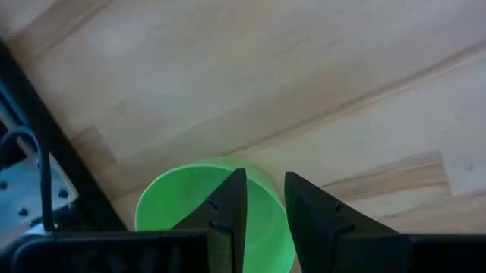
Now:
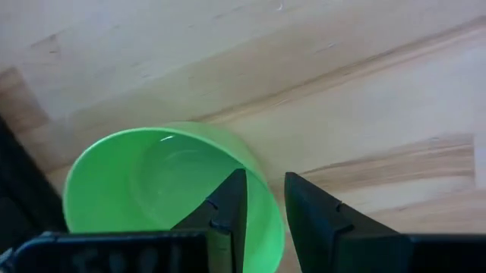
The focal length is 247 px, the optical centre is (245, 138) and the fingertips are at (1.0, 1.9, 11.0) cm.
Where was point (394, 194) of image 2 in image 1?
[385, 203]
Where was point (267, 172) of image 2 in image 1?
[282, 191]
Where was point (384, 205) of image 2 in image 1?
[379, 213]
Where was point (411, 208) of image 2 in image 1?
[401, 215]
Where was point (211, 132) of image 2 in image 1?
[236, 163]
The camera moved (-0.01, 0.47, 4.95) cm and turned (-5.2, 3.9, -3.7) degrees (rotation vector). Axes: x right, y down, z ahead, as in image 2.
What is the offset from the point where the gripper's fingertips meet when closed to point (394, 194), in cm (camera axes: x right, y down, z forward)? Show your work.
Same point in image 1: (385, 203)
Lens distortion: small
Without the rotation = (385, 203) rotated by (5.2, -3.9, 3.7) degrees = (358, 186)
Disparity in x = 358 - 394 = -36 px
Pixels from centre = 358 - 245 = 113 px
Depth = (focal length * move right - pixels from centre * move ahead) / disparity = (247 * (-0.01) - 113 * 4.95) / (-36) = (-2.47 - 559.35) / (-36) = -561.82 / (-36) = 15.6 cm
Right of the camera = (x - centre x) * depth / focal length = (394 - 245) * 15.6 / 247 = 9.4 cm
Down from the camera = (y - centre y) * depth / focal length = (194 - 138) * 15.6 / 247 = 3.5 cm
Offset = (right, down, depth) - fingertips = (9.4, 3.5, 15.6) - (1.0, 1.9, 11.0) = (8.4, 1.6, 4.6) cm
Between the fingers? no
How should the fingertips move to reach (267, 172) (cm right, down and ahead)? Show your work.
Same point in image 1: (282, 191)
Lens distortion: small
Without the rotation = (282, 191) rotated by (5.2, -3.9, 3.7) degrees = (262, 169)
Disparity in x = 262 - 267 = -5 px, too small to triangulate
Depth by eye ≈ 16.0 cm
Right of the camera = (x - centre x) * depth / focal length = (267 - 245) * 16.0 / 247 = 1.4 cm
Down from the camera = (y - centre y) * depth / focal length = (172 - 138) * 16.0 / 247 = 2.2 cm
Offset = (right, down, depth) - fingertips = (1.4, 2.2, 16.0) - (1.0, 1.9, 11.0) = (0.4, 0.3, 5.0) cm
Between the fingers? no
